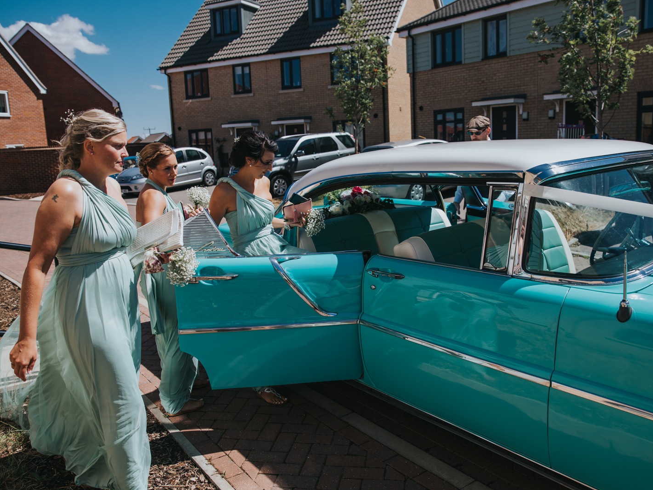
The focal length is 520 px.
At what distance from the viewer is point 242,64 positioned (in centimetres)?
2832

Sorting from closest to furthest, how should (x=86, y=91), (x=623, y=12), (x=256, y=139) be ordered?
(x=256, y=139)
(x=623, y=12)
(x=86, y=91)

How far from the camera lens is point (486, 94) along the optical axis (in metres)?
19.9

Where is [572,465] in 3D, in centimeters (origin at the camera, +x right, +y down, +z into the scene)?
(109, 98, 228)

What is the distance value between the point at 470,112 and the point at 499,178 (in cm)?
1909

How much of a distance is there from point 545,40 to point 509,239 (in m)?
13.2

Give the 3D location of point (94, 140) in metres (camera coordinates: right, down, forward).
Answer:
(-1.10, -0.50, 2.55)

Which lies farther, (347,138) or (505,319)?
(347,138)

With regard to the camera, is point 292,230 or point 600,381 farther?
point 292,230

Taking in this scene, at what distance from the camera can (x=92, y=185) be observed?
259 centimetres

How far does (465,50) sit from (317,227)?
1866cm

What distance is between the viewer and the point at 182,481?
3.05m

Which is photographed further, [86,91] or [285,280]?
[86,91]

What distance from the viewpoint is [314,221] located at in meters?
4.00

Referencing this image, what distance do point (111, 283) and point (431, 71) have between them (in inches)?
828

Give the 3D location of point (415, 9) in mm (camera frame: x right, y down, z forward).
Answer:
(4474, -11772, 26088)

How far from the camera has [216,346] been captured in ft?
11.0

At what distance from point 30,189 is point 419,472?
25825 mm

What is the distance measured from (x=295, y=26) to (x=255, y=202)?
26.3 meters

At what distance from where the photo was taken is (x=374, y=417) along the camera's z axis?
143 inches

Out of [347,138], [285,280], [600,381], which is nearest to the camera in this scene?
[600,381]

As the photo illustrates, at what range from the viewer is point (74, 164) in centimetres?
264

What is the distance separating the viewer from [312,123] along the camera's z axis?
86.9 ft
